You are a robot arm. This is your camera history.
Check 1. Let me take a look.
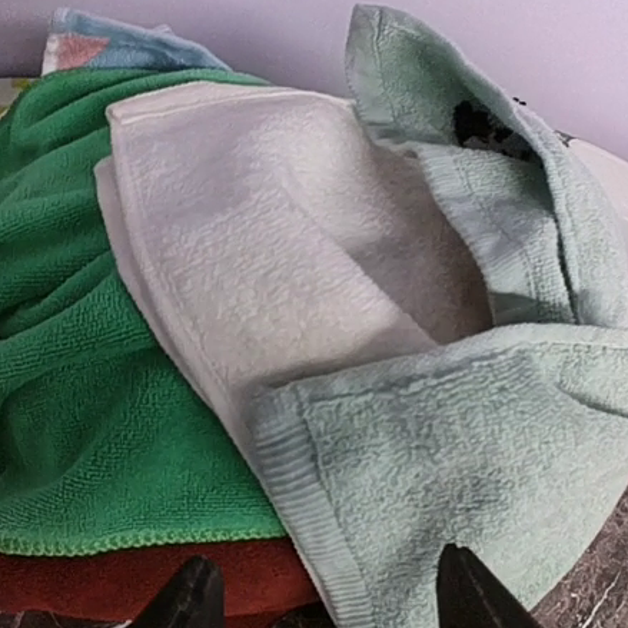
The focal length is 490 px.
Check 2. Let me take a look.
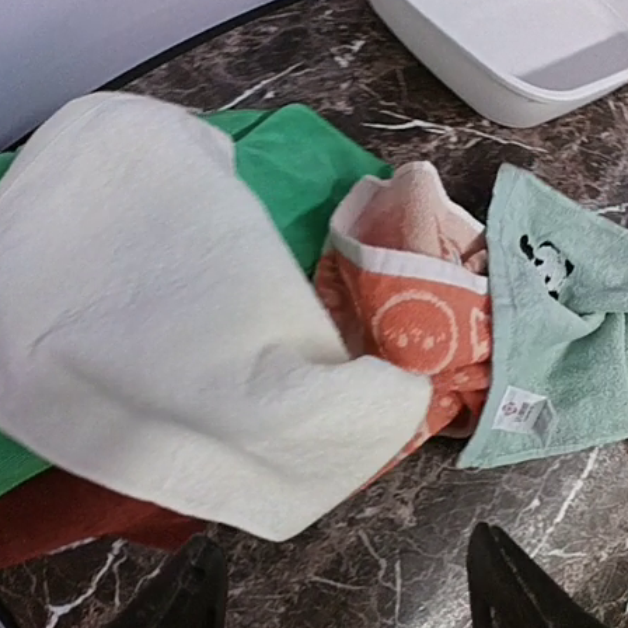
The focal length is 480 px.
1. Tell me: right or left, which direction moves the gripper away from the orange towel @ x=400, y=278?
Left
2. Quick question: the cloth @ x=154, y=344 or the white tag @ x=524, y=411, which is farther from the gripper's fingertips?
The white tag
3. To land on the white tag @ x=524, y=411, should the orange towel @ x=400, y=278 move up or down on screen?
Down
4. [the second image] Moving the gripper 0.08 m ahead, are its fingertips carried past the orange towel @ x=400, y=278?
No
